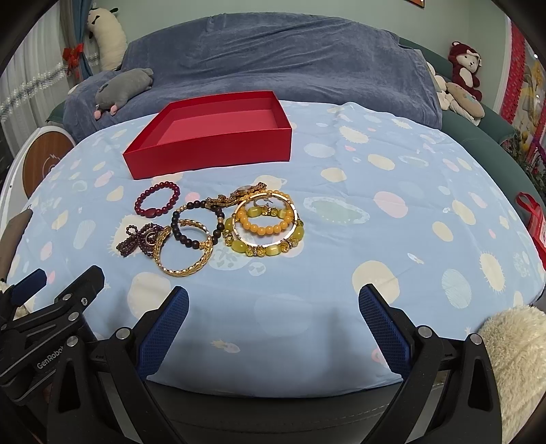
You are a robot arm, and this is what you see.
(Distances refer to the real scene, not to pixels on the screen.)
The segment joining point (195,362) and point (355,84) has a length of 123.9 centimeters.
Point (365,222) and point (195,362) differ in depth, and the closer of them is point (195,362).
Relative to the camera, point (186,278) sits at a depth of 16.9 centimeters.
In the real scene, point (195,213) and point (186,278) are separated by 8.1 centimeters, point to point.
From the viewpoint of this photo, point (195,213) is 22.2 centimeters away.
